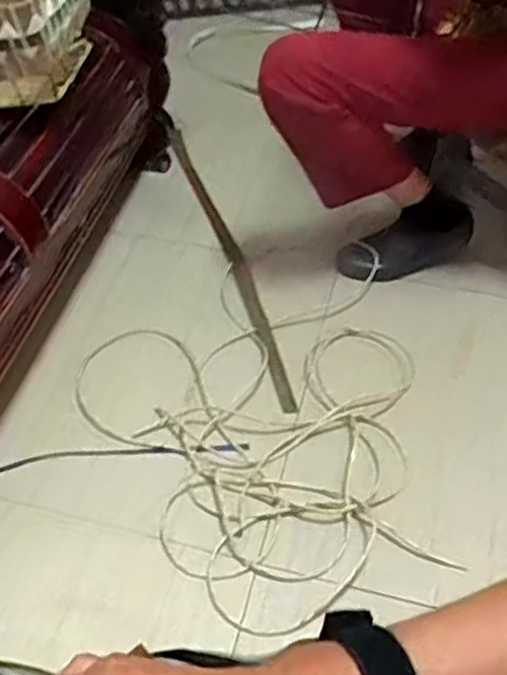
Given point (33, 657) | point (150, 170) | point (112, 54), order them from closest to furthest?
point (33, 657), point (112, 54), point (150, 170)

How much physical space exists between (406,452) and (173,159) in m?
0.859

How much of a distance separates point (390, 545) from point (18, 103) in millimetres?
836

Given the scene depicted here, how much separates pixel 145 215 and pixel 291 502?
75.7cm

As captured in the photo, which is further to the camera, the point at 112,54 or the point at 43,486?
the point at 112,54

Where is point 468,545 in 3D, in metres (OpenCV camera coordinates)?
(0.287, 0.279, 0.988)

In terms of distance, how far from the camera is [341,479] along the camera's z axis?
104.2cm

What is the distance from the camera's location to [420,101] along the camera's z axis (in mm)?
1147

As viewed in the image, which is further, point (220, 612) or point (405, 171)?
point (405, 171)

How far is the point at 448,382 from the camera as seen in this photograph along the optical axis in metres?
1.168

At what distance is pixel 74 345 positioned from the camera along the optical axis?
1269 millimetres

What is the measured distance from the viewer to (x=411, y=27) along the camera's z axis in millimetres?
1357

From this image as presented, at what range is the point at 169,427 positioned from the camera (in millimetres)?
1110

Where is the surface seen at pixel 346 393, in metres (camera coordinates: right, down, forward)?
(0.150, 0.093, 1.207)

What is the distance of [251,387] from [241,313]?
17.8cm

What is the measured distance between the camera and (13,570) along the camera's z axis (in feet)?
3.070

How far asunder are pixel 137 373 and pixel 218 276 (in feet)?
0.802

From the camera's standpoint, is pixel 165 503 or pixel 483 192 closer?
pixel 165 503

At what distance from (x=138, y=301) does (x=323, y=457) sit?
1.393 ft

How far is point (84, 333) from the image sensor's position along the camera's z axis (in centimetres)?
127.3

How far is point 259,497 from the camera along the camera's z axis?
103.0 centimetres

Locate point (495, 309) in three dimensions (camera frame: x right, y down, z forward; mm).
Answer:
(421, -47, 1315)

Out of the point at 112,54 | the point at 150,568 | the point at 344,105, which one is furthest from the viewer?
the point at 112,54
